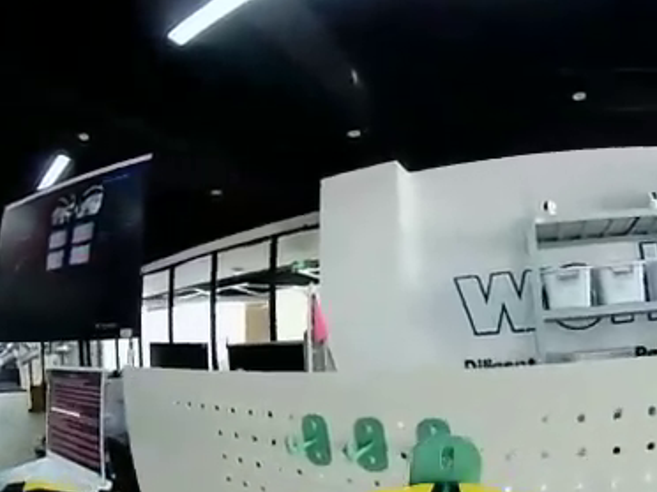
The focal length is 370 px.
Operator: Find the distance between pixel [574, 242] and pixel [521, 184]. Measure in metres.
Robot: 0.6
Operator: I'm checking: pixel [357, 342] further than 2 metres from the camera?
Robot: yep
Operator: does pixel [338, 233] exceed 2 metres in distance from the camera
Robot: yep
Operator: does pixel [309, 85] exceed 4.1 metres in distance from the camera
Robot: nope
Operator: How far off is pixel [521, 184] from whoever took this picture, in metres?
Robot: 2.6
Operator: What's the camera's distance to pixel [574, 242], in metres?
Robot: 2.3
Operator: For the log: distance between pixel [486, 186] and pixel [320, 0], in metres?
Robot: 1.9
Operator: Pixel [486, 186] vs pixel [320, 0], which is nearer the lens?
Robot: pixel [320, 0]
